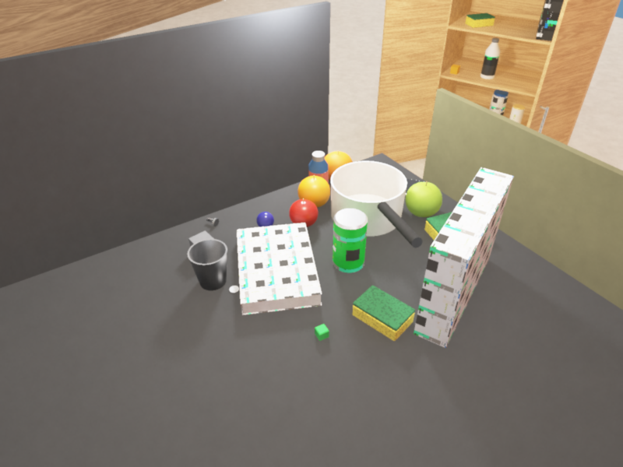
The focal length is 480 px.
**Does the camera see the book at pixel (276, 269) at a greater distance than pixel (463, 394)? (yes/no)**
yes

**Please tell me whether the cube at pixel (322, 332) or the pot at pixel (373, 188) is farther from the camera.**
the pot

**Please give distance of the sponge at pixel (383, 312) from the cube at pixel (322, 332). Report lengths in inches.**
4.6 inches

**Estimate how far from the lens the sponge at pixel (383, 312) is. Report lengths in inches.**
34.0 inches

**From the viewpoint of this shot, is pixel (305, 325) under 20 inches away? (yes/no)**
no

**Which is farther away in this picture, pixel (221, 253) or pixel (438, 392)?**
pixel (221, 253)

**Please report the distance between the lens and pixel (372, 227). Report lengths in inches.**
42.0 inches

